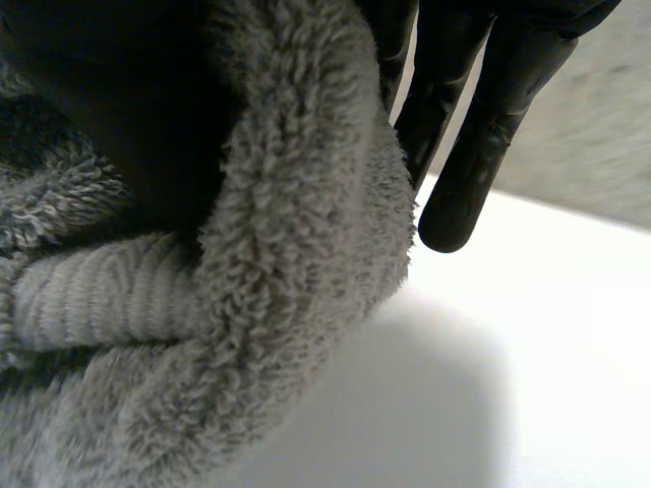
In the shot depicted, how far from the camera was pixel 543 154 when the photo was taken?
1.669 feet

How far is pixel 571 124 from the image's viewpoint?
484 millimetres

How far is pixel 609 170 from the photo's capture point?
0.474 metres

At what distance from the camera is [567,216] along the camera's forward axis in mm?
471

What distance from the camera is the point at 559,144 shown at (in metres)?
0.496

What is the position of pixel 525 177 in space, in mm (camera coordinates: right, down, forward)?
(269, -84, 528)

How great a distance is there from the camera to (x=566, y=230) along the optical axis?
0.403m

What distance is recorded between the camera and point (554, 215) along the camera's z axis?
460mm

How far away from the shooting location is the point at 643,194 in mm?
462

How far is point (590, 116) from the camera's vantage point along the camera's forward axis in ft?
1.548

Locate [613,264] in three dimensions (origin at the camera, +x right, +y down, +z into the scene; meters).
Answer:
(0.242, 0.020, 0.329)

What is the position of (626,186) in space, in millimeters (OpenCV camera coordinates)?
(359, -64, 468)

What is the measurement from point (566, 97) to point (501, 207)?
0.548ft
